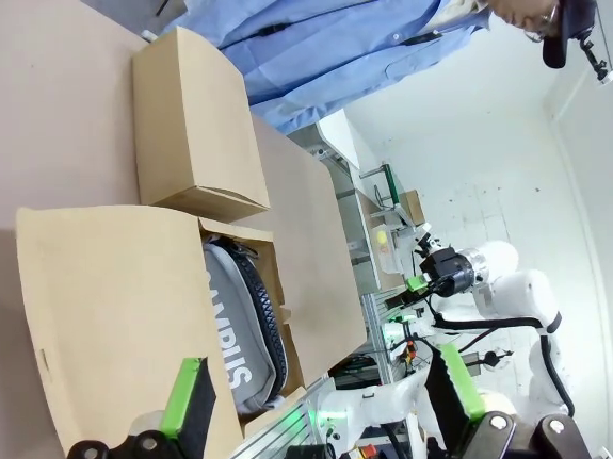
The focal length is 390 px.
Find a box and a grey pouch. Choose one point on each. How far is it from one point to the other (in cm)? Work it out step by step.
Box: pixel (198, 164), depth ≈ 41.4 cm
Grey pouch: pixel (253, 350), depth ≈ 45.1 cm
Offset across the image ≈ 22.3 cm
Depth offset = 45.1 - 41.4 = 3.7 cm
Straight-line distance = sqrt(offset across the image^2 + depth offset^2) = sqrt(22.3^2 + 3.7^2) = 22.6 cm
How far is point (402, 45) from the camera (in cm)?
71.9
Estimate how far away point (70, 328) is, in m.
0.240
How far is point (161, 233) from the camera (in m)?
0.343
